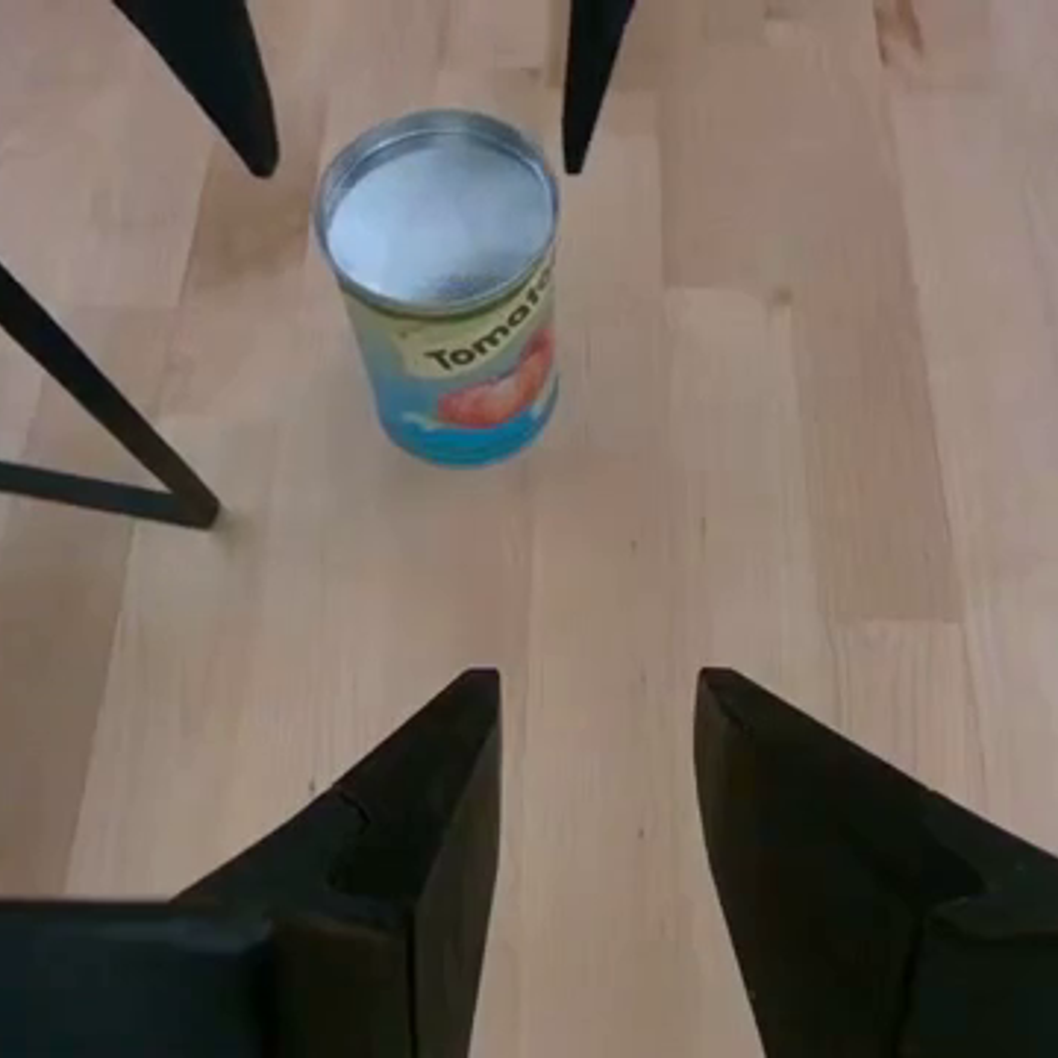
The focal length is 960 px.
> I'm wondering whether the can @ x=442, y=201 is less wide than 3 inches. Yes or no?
Yes.
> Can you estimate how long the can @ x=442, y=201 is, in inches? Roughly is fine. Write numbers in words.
Four inches.
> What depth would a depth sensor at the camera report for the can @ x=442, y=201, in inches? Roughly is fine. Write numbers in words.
Ten inches.
